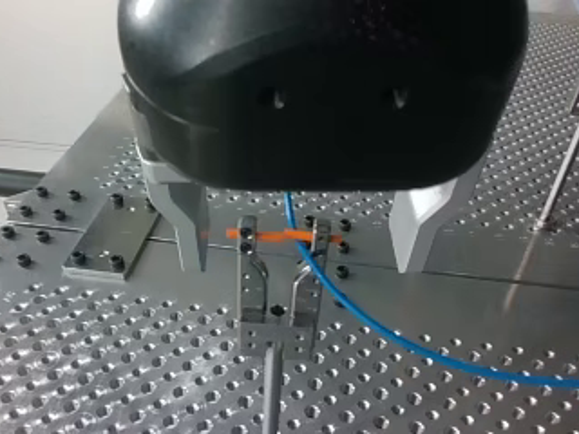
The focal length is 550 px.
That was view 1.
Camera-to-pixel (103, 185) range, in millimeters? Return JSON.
{"estimate_mm": 505}
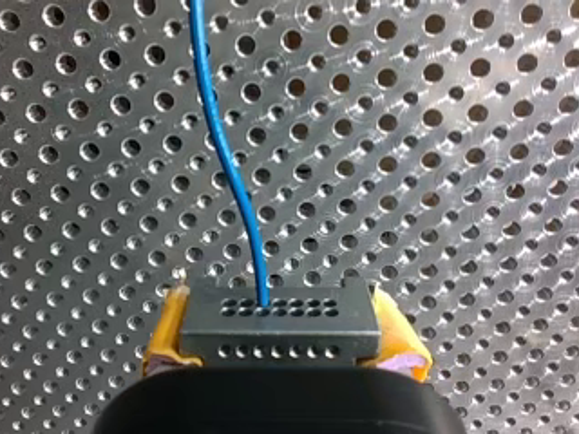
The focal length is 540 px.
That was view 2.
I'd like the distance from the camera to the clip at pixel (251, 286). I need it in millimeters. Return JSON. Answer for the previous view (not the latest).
{"estimate_mm": 209}
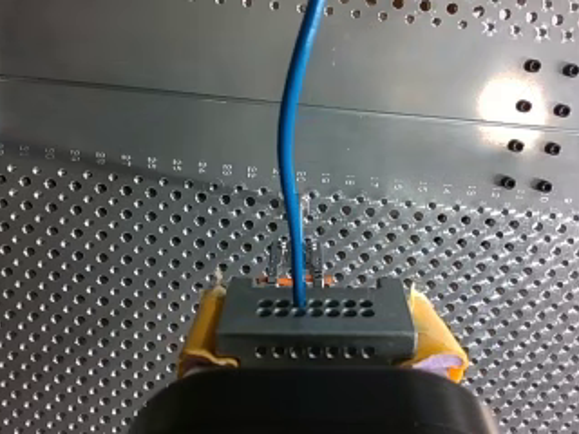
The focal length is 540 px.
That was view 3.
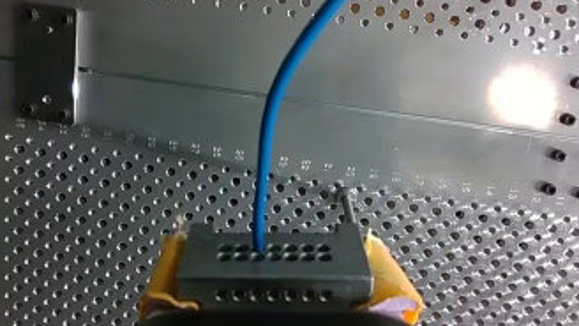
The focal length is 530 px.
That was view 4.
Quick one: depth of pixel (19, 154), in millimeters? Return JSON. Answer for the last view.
{"estimate_mm": 477}
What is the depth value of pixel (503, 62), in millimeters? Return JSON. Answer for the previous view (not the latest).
{"estimate_mm": 413}
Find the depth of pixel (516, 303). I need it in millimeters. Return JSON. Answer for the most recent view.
{"estimate_mm": 491}
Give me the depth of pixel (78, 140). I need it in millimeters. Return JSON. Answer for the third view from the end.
{"estimate_mm": 255}
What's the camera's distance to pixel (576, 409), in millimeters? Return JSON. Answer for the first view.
{"estimate_mm": 335}
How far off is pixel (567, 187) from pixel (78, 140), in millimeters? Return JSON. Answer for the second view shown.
{"estimate_mm": 233}
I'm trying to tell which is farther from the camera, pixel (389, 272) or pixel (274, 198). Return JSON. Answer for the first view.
{"estimate": "pixel (274, 198)"}
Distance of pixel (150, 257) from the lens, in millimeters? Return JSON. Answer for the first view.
{"estimate_mm": 426}
